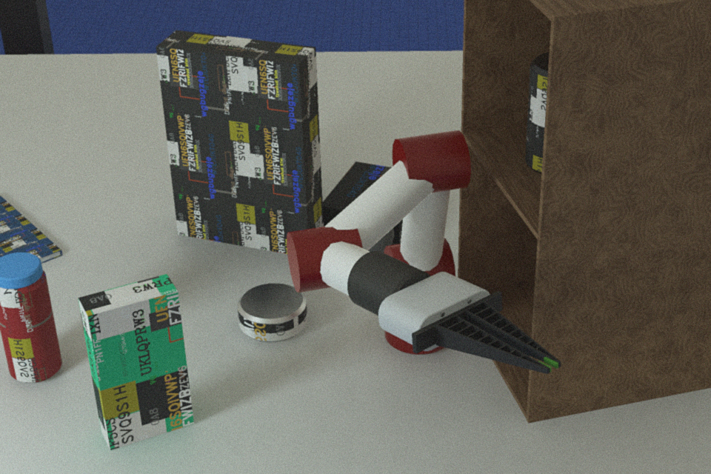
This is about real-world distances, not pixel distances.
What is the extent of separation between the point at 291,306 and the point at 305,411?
16.2 cm

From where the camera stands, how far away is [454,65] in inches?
86.22

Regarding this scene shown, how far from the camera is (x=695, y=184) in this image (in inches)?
49.55

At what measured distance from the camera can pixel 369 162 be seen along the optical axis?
1.893 metres

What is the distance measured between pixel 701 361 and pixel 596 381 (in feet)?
0.416

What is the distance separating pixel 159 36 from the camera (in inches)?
187.89

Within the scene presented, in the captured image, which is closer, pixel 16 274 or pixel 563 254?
pixel 563 254

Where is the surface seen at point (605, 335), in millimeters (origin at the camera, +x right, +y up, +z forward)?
(269, -106, 1333)

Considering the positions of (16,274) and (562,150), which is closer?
(562,150)

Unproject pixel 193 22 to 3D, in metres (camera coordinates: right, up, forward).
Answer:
(-0.638, 0.845, 4.886)

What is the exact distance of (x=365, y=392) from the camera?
1.424 metres

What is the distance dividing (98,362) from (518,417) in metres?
0.462

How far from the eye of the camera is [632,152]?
1.218m

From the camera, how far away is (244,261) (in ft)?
5.465

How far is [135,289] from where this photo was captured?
1.290 meters

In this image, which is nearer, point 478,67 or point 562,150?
point 562,150

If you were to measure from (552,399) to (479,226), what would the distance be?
255 millimetres
